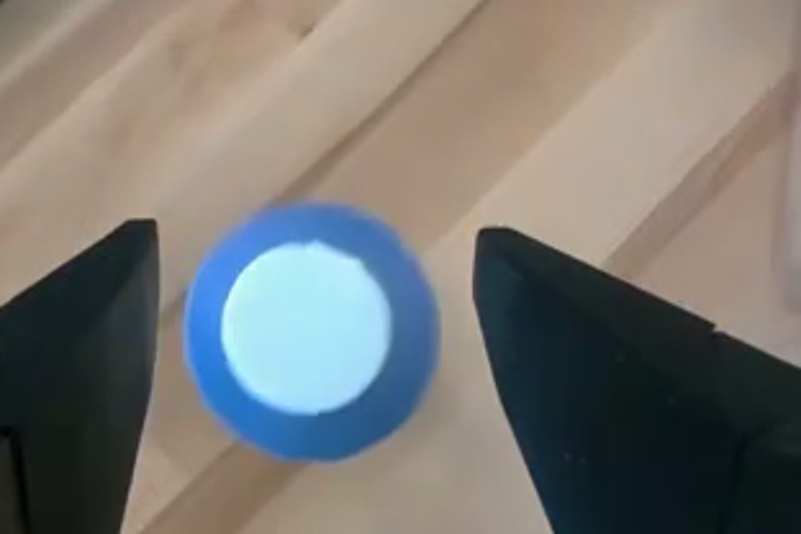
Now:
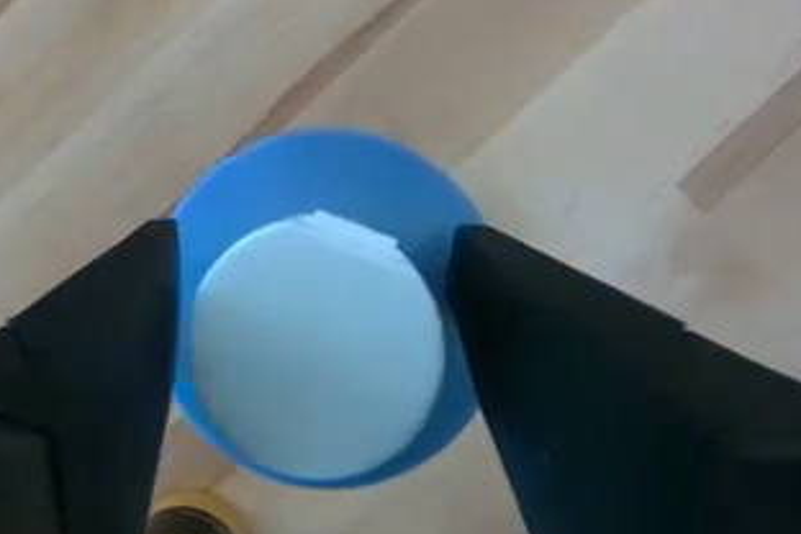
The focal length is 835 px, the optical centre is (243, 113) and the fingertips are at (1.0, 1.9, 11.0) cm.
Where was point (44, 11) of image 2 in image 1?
[66, 140]
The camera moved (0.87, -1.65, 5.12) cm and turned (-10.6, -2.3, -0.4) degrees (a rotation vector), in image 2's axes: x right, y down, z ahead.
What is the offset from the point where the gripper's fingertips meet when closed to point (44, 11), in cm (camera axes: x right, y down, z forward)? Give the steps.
In image 1: (66, 140)
Lens distortion: small
Corrected for the turn = (66, 140) rotated by (10.6, 2.3, 0.4) degrees = (99, -16)
Shift in x = 99 − 44 = 55 px
Pixels from centre = 99 − 243 = -144 px
Depth = (focal length × move right − pixels from centre × move ahead) / shift = (835 × 0.87 − (-144) × 5.12) / 55 = (726.45 − (-737.28)) / 55 = 1463.73 / 55 = 26.6 cm
Right of the camera = (x − centre x) × depth / focal length = (44 − 243) × 26.6 / 835 = -6.3 cm
Down from the camera = (y − centre y) × depth / focal length = (11 − 113) × 26.6 / 835 = -3.2 cm
From the fingertips = (right, down, depth) − fingertips = (-6.3, -3.2, 26.6) − (1.0, 1.9, 11.0) = (-7.3, -5.1, 15.6) cm
Between the fingers? no
